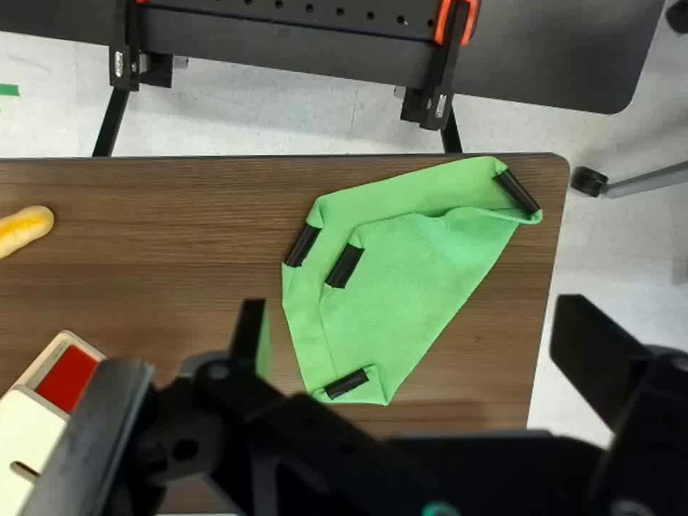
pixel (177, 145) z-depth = 1.185 m
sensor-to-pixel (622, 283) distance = 1.278 m
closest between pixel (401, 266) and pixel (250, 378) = Pixel (250, 378)
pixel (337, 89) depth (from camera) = 1.144 m
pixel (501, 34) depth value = 0.507 m
